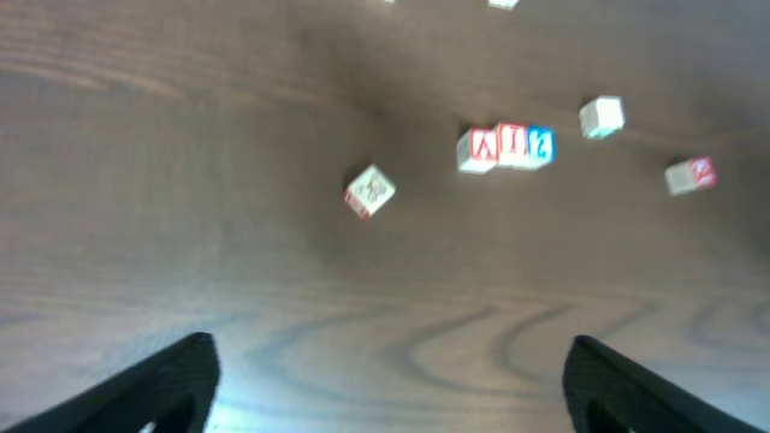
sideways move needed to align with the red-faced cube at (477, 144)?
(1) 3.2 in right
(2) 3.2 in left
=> 1
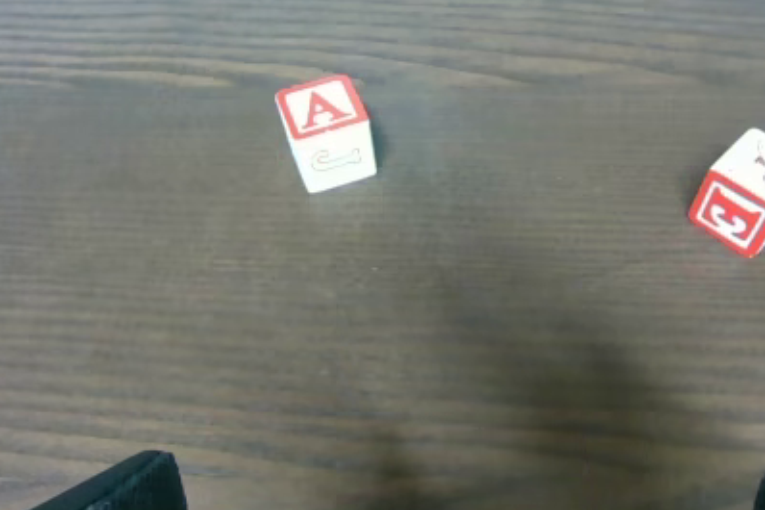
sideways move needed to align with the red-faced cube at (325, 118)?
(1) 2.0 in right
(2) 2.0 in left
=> 2
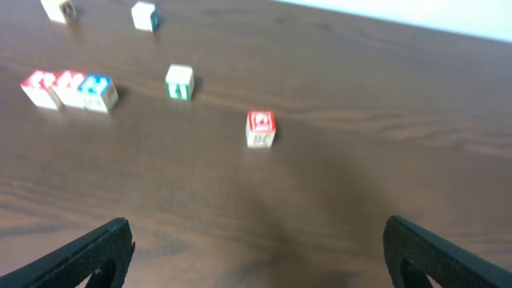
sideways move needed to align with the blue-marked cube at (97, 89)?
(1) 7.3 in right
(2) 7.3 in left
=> 2
